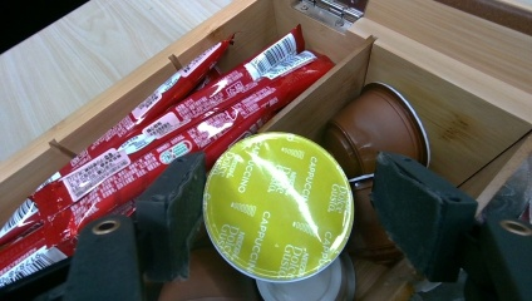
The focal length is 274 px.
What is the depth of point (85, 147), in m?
0.135
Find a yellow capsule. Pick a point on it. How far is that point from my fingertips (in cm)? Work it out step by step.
Where the fingertips would meet: pixel (286, 166), depth ≈ 11.2 cm
Yellow capsule: pixel (279, 207), depth ≈ 9.4 cm
Forward = object depth - fingertip depth = 9.4 - 11.2 = -1.8 cm
Right of the fingertips ≈ -0.4 cm
Down from the fingertips ≈ 1.3 cm
Straight-line distance = sqrt(forward^2 + right^2 + down^2) = sqrt((-1.8)^2 + (-0.4)^2 + 1.3^2) = 2.3 cm
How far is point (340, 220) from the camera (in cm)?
9.4
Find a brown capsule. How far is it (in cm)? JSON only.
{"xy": [378, 125], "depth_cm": 12.1}
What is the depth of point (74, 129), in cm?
12.9
